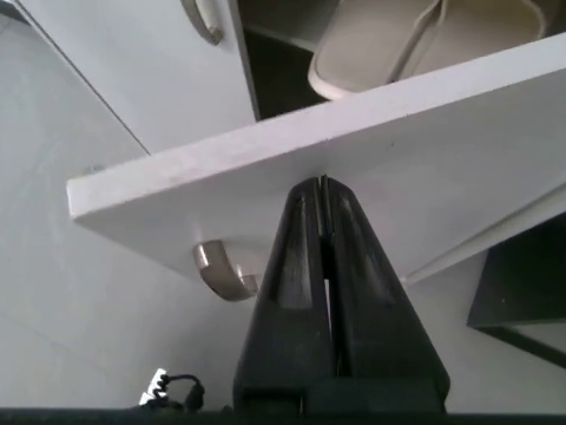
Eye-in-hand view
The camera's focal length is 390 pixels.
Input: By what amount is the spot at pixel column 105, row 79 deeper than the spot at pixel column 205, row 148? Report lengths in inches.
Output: 15.1 inches
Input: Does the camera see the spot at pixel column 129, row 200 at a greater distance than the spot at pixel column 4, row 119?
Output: no
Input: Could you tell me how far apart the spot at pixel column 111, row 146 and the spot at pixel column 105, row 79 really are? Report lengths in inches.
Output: 20.5 inches
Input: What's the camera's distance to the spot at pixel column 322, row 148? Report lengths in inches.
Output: 6.5 inches
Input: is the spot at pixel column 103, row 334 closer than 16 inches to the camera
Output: no
